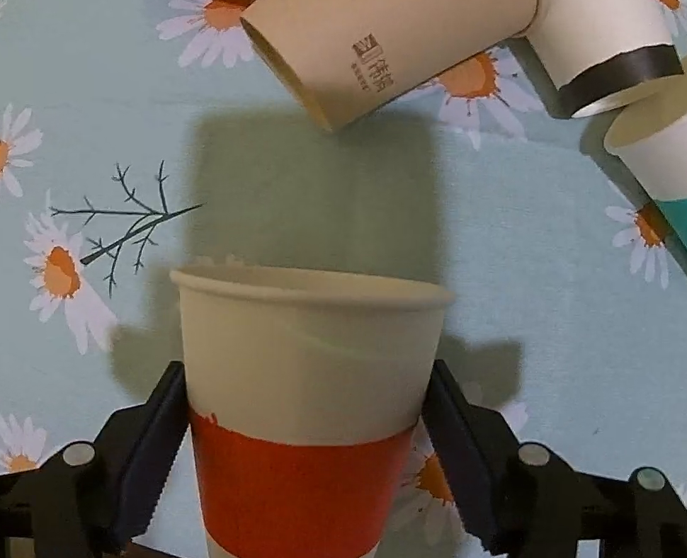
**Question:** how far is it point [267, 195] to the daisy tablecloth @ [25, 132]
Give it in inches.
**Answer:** A string stretched from point [267, 195] to the daisy tablecloth @ [25, 132] would measure 5.1 inches.

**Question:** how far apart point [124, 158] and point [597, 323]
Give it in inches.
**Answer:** The 3D distance between point [124, 158] and point [597, 323] comes to 7.9 inches.

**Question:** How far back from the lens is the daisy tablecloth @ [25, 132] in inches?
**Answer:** From where the picture was taken, the daisy tablecloth @ [25, 132] is about 6.2 inches away.

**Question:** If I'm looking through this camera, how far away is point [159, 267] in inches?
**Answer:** Seen from the camera, point [159, 267] lies at a depth of 6.0 inches.

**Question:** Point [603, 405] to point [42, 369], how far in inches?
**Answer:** A straight line from point [603, 405] to point [42, 369] would be 9.2 inches long.

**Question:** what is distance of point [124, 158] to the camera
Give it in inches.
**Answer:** From the look of it, point [124, 158] is 6.1 inches from the camera.

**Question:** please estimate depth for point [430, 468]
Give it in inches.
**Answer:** From where the picture was taken, point [430, 468] is about 5.8 inches away.

